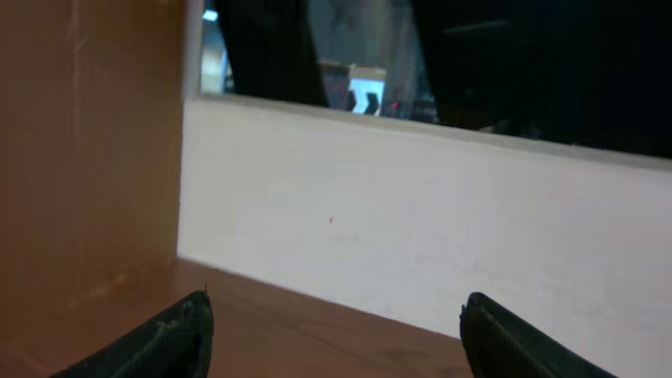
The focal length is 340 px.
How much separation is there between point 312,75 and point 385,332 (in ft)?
1.662

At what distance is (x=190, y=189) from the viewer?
750 millimetres

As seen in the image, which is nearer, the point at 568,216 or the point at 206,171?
the point at 568,216

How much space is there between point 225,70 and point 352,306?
55.4cm

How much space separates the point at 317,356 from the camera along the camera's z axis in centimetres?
53.6

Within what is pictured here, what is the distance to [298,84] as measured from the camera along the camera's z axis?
0.680 metres

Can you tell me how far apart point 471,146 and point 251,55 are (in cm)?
46.9

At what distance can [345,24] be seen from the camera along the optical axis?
0.634 meters

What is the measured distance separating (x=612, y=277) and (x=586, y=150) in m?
0.208

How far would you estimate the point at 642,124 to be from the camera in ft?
1.696

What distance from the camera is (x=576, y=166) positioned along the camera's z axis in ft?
1.738

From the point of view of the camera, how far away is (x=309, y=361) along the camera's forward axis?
52.3 cm

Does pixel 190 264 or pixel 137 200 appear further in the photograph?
pixel 190 264

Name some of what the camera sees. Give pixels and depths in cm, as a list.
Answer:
- white wall [441,231]: 60.7 cm

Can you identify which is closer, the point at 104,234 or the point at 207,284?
the point at 104,234

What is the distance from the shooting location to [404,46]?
0.608m

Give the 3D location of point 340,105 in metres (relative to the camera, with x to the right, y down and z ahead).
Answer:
(0.003, -0.163, 0.660)

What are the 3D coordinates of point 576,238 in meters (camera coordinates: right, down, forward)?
(0.385, 0.079, 0.546)
